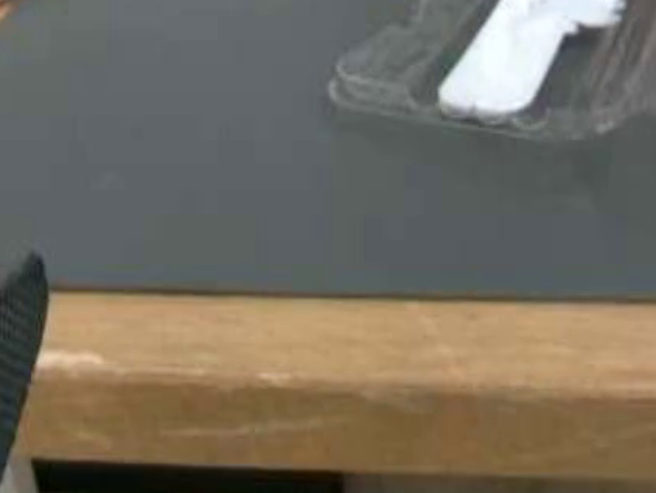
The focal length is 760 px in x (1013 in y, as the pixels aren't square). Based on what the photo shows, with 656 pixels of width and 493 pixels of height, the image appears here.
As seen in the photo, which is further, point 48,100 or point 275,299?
point 48,100

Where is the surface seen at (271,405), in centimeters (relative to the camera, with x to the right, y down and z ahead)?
(-1.4, 2.8, 18.2)

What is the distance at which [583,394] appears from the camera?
0.582ft

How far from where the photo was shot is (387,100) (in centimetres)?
25.5

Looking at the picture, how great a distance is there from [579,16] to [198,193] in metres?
0.17

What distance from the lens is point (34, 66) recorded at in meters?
0.30

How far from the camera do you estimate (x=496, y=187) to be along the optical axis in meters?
0.23

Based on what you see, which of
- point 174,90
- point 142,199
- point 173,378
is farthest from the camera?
point 174,90

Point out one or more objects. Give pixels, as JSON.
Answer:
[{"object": "open clear plastic clamshell", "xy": [541, 61]}]

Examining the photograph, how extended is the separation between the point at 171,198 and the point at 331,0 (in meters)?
0.15

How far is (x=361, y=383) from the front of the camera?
7.08 inches

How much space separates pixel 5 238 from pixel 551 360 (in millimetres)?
153

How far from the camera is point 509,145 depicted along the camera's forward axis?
0.827 ft

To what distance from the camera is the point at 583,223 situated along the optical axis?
221 mm

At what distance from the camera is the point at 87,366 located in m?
0.18

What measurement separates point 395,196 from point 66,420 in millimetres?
106

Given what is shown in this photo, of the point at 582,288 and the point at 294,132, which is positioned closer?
the point at 582,288

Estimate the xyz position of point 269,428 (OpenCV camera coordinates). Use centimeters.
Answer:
(-1.4, 3.2, 18.4)
